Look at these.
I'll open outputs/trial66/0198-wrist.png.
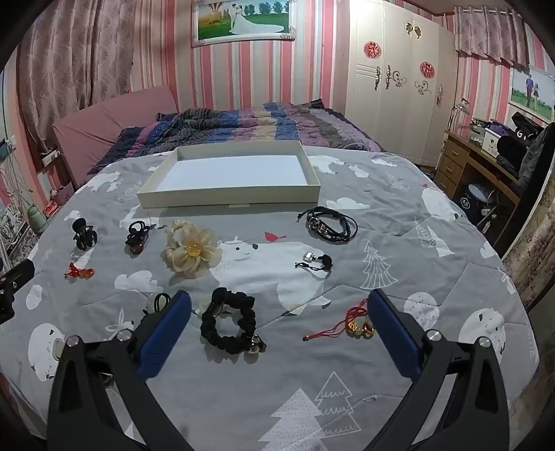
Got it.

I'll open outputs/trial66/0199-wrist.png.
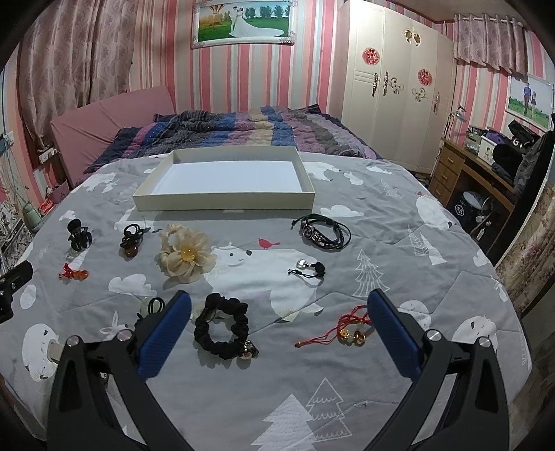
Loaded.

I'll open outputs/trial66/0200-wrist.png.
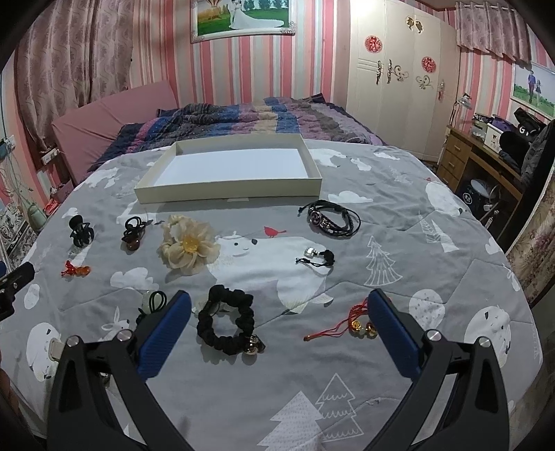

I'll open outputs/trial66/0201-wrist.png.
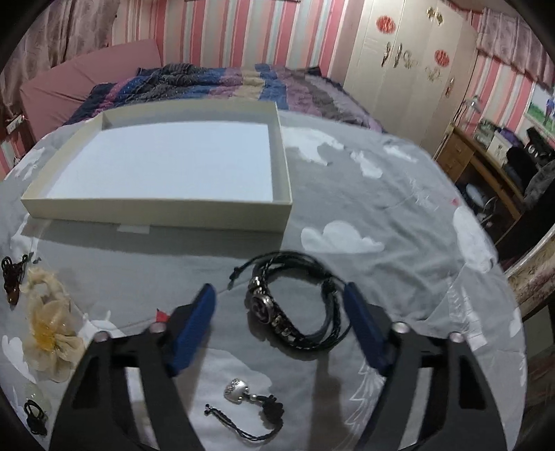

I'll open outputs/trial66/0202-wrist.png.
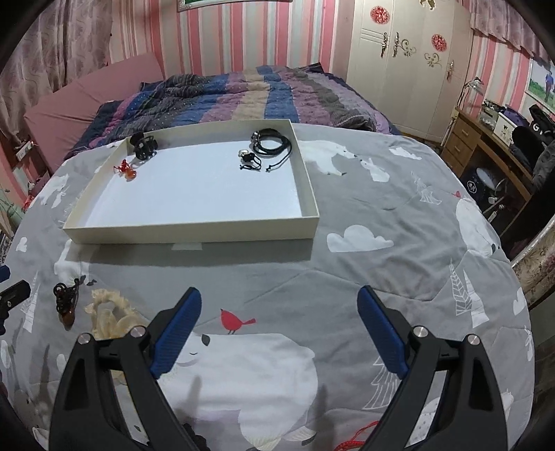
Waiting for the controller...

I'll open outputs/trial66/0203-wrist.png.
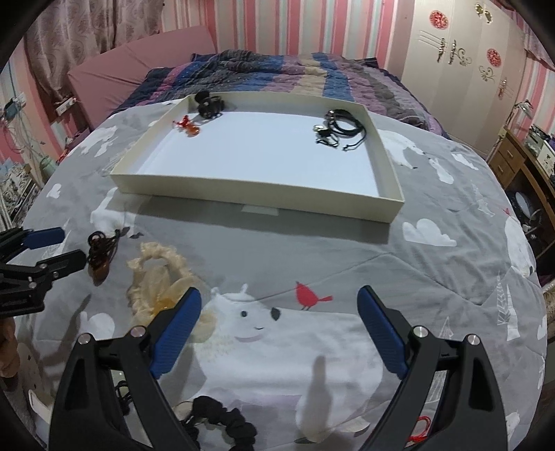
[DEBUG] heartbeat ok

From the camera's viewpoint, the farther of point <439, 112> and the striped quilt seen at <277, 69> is point <439, 112>.
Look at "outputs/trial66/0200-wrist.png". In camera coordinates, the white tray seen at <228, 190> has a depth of 334 millimetres.
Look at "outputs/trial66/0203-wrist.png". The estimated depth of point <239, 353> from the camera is 133 millimetres.
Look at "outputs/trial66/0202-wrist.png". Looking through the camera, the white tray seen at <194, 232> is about 201 millimetres away.
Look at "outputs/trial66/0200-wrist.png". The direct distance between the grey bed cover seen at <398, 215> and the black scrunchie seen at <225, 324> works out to 306 millimetres.
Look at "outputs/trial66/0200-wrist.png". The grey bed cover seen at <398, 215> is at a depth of 317 millimetres.
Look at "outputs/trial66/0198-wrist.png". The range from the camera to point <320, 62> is 2143 millimetres.
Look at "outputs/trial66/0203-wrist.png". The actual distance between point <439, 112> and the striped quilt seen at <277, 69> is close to 1792 millimetres.
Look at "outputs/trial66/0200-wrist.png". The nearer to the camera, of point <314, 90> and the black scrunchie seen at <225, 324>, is the black scrunchie seen at <225, 324>.
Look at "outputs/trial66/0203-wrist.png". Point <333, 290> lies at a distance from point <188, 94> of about 1256 millimetres.
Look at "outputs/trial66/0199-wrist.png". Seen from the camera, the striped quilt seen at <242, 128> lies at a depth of 1566 millimetres.
